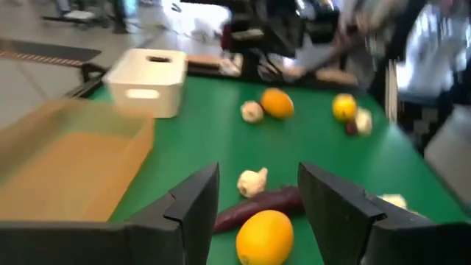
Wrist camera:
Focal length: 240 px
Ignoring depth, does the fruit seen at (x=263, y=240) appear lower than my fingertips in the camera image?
Yes.
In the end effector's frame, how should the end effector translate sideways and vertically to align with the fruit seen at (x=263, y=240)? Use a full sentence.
To center the fruit seen at (x=263, y=240) on the tool axis, the gripper moves 1.8 centimeters right and 13.5 centimeters down.
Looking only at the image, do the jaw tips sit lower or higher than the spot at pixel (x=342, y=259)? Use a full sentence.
In the image, the jaw tips appear higher than the spot at pixel (x=342, y=259).
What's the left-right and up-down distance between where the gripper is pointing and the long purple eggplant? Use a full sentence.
Getting the TCP in line with the long purple eggplant takes 4.7 centimeters right and 13.2 centimeters down.
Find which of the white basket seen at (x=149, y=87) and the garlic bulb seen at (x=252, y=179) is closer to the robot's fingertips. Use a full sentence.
Of the two candidates, the white basket and the garlic bulb seen at (x=252, y=179), the one nearest the TCP is the garlic bulb.
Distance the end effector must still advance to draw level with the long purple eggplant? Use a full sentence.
Looking down the gripper's axis, the fingertips are behind the long purple eggplant by 17.1 centimeters.
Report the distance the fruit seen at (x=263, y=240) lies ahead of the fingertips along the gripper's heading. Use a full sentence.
Ignoring sideways offset, the fruit seen at (x=263, y=240) is ahead of the fingertips along the approach axis by 10.3 centimeters.
